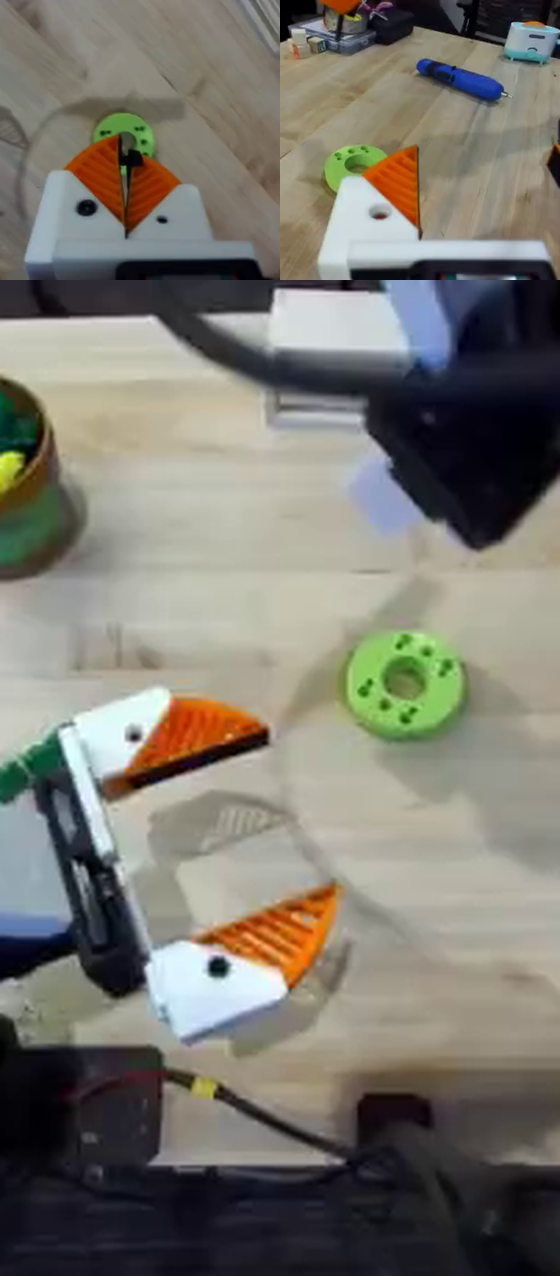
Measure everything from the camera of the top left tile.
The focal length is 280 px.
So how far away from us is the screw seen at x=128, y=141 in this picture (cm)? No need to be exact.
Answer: It's about 42 cm away.
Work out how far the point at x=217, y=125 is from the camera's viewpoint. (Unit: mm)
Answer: The camera is 445 mm from the point at x=217, y=125.
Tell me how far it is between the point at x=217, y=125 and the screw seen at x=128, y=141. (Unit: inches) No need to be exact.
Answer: Roughly 6 in in a straight line.
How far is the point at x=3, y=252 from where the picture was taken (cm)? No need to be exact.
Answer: 41 cm from the camera.
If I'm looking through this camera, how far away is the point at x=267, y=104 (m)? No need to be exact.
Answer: Close to 0.46 m.
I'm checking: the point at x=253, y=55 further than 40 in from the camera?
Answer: No.
